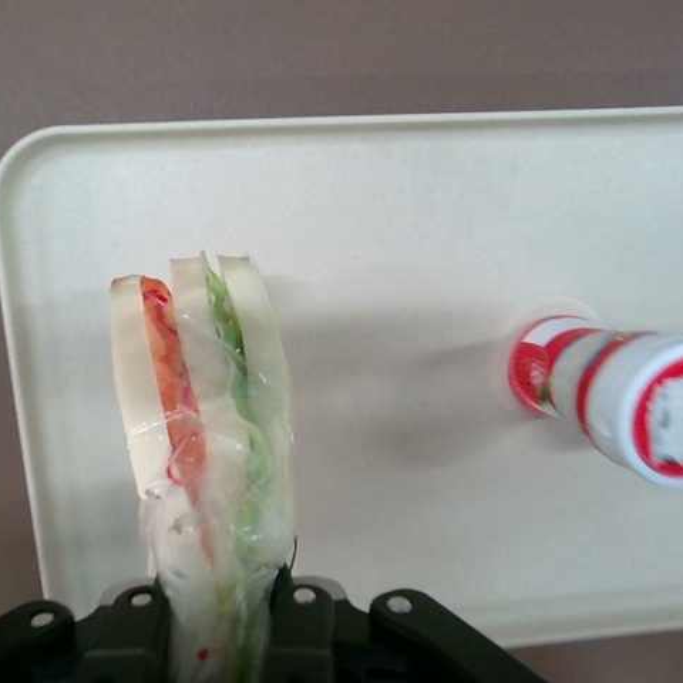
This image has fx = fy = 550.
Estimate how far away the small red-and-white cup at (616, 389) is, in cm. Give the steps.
True size ≈ 4.6 cm
Edges: (605, 454), (626, 333)
Size in pixels = √((626 − 605)² + (454 − 333)²) = 123 px
Distance = focal length × true size ÷ size in pixels = 550 × 4.6 ÷ 123 = 20.6 cm
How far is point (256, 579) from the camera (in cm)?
11.4
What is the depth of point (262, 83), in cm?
23.7
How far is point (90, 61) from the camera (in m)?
0.230
